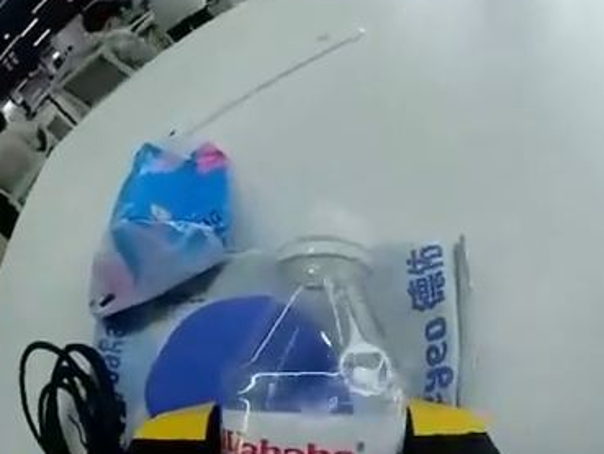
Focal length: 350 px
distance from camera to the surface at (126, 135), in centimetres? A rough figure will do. 46 centimetres.
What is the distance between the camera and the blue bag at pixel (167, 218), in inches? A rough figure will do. 7 inches.
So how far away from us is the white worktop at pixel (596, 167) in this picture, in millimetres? 133 millimetres.
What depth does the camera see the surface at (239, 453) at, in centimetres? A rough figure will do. 7 centimetres.
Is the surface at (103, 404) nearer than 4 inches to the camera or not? No.
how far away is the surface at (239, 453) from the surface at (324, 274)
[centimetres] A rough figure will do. 9 centimetres.
